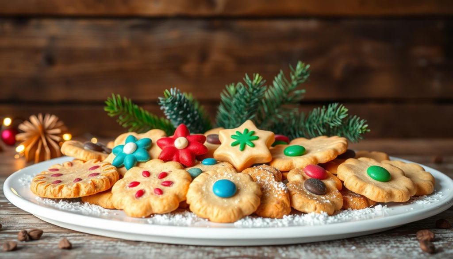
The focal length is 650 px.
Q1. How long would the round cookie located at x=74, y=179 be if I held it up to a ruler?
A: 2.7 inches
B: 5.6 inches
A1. A: 2.7 inches

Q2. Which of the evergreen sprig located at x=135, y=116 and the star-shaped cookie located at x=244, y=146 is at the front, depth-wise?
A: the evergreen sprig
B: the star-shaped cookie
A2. B: the star-shaped cookie

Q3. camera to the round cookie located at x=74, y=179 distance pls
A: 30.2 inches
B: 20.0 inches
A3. B: 20.0 inches

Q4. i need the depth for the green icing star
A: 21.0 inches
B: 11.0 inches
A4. A: 21.0 inches

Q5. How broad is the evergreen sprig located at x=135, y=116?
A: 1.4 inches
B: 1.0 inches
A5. B: 1.0 inches

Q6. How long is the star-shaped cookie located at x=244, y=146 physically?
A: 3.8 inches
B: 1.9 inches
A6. B: 1.9 inches

